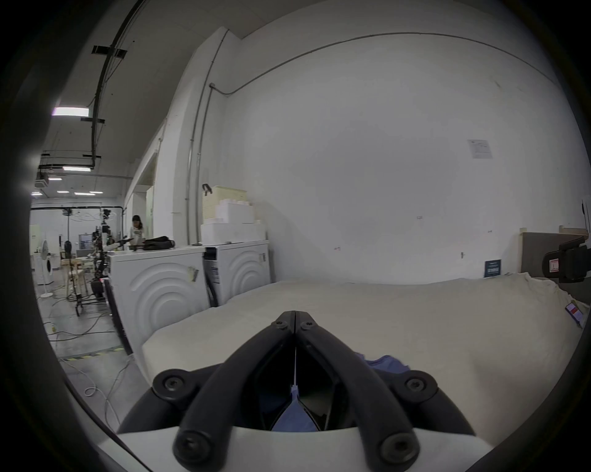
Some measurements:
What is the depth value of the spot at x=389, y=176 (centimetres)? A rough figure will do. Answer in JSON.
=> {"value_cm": 112}
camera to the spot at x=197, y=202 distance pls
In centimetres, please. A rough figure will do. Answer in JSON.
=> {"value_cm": 177}
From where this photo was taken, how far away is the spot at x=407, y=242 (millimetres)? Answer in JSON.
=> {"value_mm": 1081}
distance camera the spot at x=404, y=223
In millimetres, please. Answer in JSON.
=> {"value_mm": 1090}
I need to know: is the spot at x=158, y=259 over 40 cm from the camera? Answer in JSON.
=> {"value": true}
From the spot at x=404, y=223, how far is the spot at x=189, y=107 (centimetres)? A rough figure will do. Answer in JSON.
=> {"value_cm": 267}
